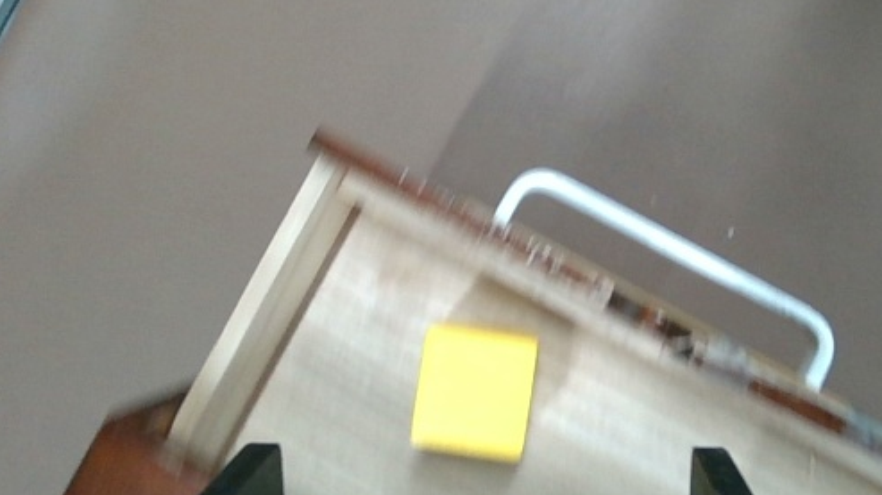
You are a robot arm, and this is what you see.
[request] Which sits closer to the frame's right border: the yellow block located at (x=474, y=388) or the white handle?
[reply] the white handle
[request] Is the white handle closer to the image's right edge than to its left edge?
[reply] yes
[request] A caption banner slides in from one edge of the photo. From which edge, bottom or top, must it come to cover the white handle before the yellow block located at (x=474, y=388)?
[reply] top
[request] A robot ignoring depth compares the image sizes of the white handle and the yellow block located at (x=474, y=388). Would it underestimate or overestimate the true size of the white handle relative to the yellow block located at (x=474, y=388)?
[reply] underestimate
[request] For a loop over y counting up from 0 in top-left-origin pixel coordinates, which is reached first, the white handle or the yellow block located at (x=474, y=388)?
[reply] the white handle
